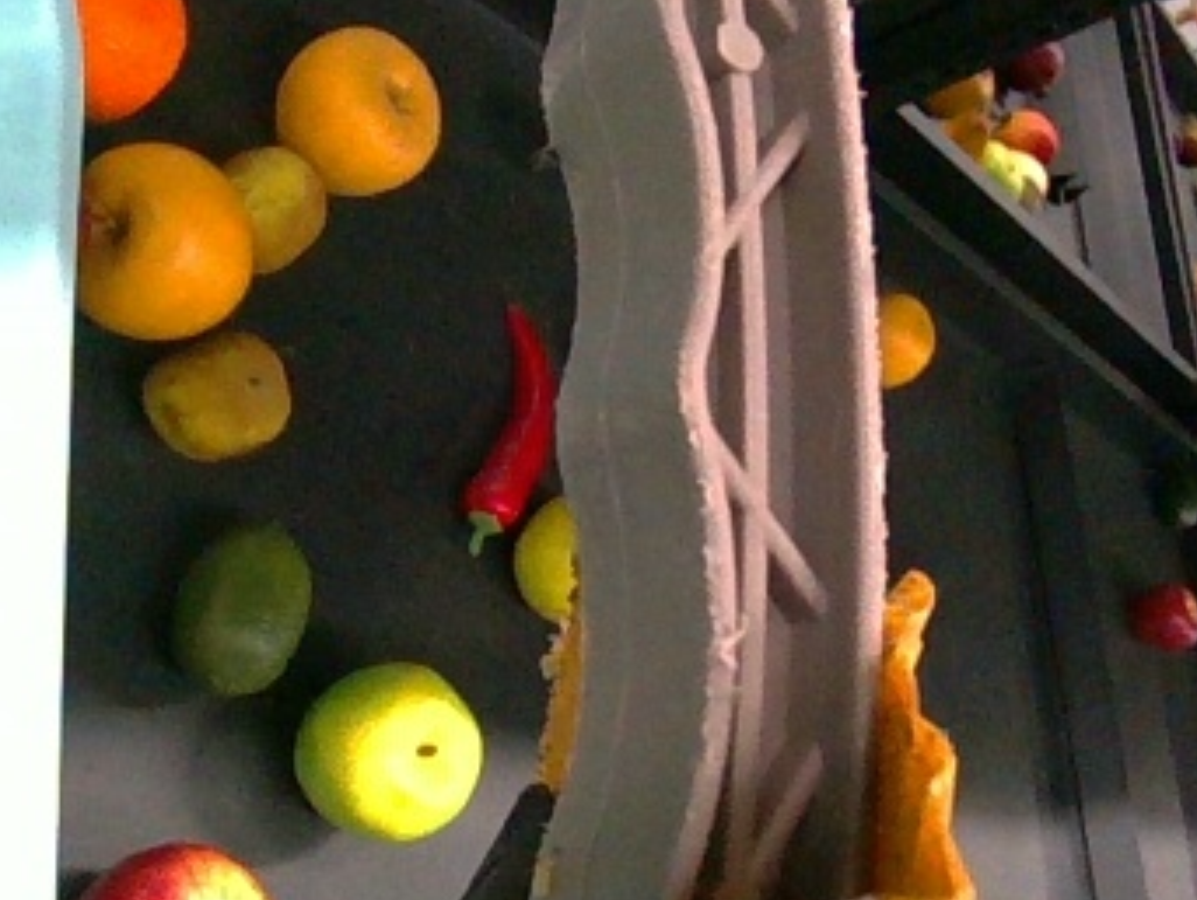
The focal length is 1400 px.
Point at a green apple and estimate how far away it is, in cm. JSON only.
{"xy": [390, 751], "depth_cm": 58.0}
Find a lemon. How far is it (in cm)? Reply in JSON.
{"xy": [218, 393], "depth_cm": 58.8}
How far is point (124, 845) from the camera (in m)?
0.535
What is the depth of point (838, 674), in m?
0.071
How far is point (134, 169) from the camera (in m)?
0.557
